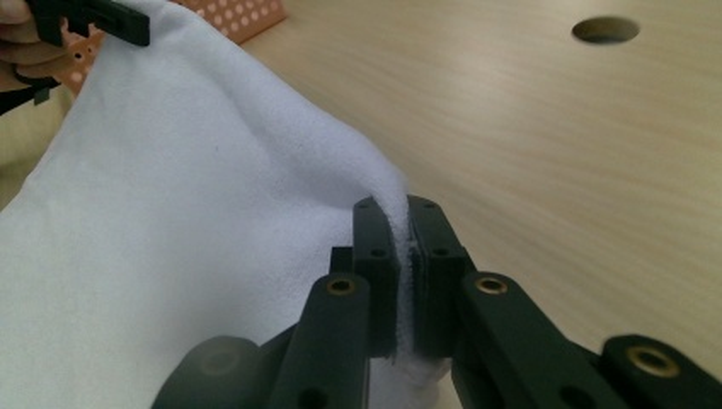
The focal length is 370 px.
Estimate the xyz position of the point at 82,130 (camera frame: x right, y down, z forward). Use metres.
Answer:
(-0.213, -0.057, 0.282)

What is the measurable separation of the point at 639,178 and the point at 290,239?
202 millimetres

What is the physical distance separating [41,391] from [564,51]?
423 mm

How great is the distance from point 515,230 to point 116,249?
24.1 cm

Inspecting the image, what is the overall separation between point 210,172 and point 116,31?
15.5 centimetres

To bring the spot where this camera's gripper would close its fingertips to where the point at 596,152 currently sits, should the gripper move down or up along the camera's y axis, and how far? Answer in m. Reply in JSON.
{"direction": "up", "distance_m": 0.039}

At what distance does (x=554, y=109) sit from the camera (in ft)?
0.87

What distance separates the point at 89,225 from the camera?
0.24 meters

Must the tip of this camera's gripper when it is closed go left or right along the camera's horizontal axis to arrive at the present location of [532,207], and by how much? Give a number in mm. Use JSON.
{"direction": "right", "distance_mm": 92}

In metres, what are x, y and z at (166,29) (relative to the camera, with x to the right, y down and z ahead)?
(-0.143, -0.128, 0.271)

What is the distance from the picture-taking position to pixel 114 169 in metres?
0.25

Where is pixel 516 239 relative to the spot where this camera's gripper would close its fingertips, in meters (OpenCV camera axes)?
(0.078, 0.013, 0.094)

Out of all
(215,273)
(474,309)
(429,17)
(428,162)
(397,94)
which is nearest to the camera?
(474,309)

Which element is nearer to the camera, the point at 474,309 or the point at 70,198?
the point at 474,309

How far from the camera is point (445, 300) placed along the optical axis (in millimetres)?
78

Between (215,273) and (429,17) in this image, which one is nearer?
(215,273)

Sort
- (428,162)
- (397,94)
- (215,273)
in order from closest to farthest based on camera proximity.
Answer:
(215,273)
(428,162)
(397,94)

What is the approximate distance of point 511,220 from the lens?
8.46 inches

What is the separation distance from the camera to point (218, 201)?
0.690 ft

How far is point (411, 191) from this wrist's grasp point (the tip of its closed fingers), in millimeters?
138

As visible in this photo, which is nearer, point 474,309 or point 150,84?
point 474,309

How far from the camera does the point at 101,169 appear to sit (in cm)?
26.0

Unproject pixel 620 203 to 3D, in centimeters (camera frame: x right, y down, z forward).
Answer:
(14.6, 0.0, 20.5)

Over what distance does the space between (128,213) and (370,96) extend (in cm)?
21.0

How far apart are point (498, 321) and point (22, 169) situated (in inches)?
20.10

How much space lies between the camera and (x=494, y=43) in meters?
0.34

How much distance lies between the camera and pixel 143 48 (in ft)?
0.91
